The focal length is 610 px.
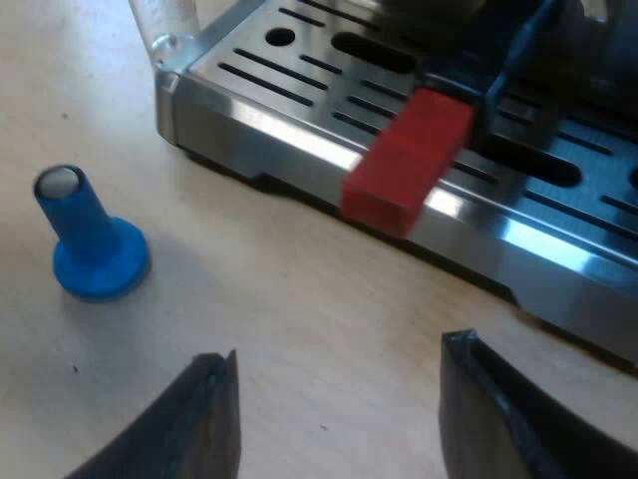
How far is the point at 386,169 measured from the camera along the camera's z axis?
6.89 inches

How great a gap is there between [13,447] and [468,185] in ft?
0.83

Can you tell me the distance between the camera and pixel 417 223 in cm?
31.5

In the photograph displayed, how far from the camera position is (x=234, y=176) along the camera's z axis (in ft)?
1.27

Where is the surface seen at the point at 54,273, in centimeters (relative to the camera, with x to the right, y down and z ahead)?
(-15.5, 1.3, 34.7)

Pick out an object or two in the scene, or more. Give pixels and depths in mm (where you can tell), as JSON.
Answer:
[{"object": "blue tamper", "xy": [90, 244], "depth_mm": 316}, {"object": "measuring glass", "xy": [164, 24]}]

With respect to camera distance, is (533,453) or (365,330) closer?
(533,453)

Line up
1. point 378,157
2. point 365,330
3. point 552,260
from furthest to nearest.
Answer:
point 365,330 > point 552,260 > point 378,157

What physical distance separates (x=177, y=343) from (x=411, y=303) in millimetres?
126

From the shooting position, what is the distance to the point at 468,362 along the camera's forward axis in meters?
0.11

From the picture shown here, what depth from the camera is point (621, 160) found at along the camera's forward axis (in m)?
0.31

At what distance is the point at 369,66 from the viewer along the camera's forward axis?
35.9cm

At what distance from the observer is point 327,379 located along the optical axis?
0.31m

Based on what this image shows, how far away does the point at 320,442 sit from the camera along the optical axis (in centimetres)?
28.8

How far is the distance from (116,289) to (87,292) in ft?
0.05

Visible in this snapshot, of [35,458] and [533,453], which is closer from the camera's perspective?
[533,453]

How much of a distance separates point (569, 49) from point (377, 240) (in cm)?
15.1

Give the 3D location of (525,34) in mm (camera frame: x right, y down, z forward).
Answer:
(66, -72, 204)
